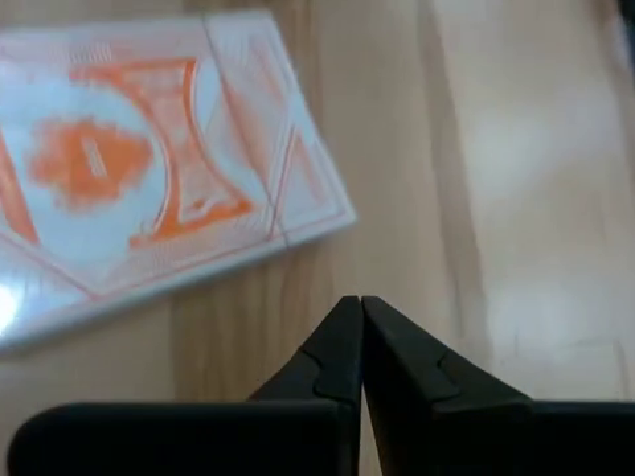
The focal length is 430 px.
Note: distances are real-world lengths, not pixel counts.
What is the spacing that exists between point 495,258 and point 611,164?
101 millimetres

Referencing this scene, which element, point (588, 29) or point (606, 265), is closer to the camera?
point (606, 265)

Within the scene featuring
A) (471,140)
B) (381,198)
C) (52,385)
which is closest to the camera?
(52,385)

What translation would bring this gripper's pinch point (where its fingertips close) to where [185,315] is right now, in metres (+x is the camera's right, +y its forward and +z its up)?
(-0.048, 0.006, -0.001)

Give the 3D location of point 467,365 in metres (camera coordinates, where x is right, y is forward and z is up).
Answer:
(0.024, 0.068, -0.021)

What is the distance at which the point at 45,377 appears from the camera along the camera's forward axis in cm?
10.0

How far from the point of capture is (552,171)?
18.9 centimetres

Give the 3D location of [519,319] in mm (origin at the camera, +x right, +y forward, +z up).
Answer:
(77, 160, -31)

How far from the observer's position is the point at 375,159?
6.01 inches

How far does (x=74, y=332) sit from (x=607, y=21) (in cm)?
30.2

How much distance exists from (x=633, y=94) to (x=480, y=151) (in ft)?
0.427

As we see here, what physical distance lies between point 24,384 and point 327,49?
138 mm

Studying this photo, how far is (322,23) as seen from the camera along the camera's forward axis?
15.9cm

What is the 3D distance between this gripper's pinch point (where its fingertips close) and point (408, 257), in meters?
0.045

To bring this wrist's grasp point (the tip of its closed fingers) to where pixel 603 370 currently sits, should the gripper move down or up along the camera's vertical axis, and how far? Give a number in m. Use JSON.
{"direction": "down", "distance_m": 0.035}

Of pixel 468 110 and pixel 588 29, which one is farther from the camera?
pixel 588 29

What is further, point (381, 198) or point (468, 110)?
point (468, 110)

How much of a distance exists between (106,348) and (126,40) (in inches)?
3.20

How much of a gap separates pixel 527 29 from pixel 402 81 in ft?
0.298

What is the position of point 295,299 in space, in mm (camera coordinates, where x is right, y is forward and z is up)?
(-6, 128, -18)

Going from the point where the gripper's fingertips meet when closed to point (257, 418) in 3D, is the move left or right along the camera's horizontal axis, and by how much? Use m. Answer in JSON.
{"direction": "left", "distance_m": 0.017}

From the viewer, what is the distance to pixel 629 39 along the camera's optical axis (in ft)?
0.784

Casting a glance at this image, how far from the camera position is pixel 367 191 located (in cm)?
14.8

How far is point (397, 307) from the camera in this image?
14.1cm

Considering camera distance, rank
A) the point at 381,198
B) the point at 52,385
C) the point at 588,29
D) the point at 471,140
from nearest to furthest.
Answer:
the point at 52,385 < the point at 381,198 < the point at 471,140 < the point at 588,29

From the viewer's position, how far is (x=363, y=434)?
126 mm

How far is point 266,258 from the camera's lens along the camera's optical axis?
128 millimetres
